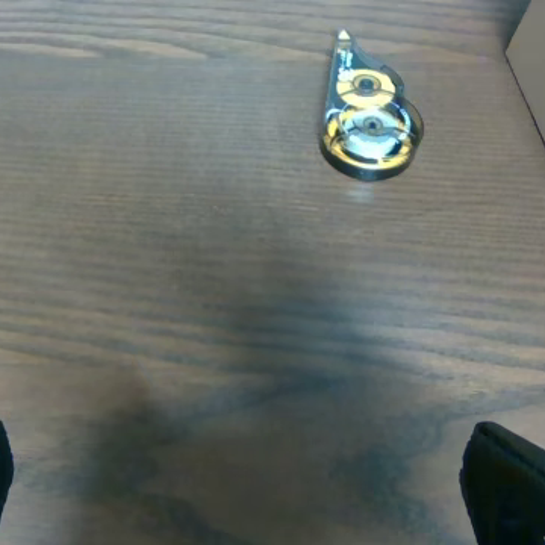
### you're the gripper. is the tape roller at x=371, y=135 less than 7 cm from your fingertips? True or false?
False

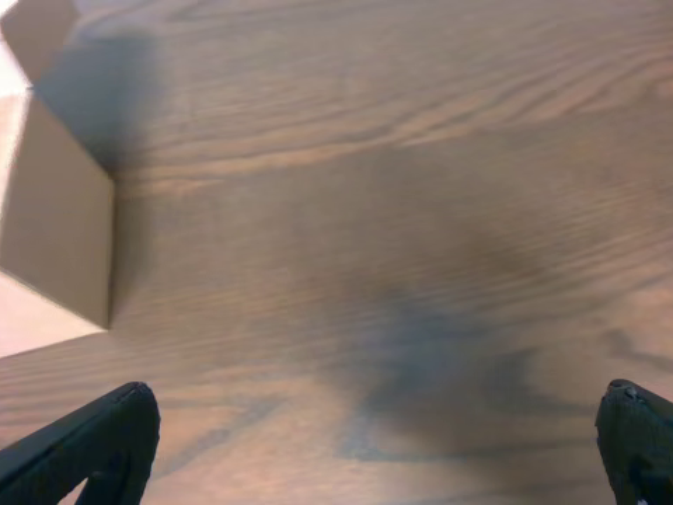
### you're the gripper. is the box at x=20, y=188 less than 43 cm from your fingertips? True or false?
True

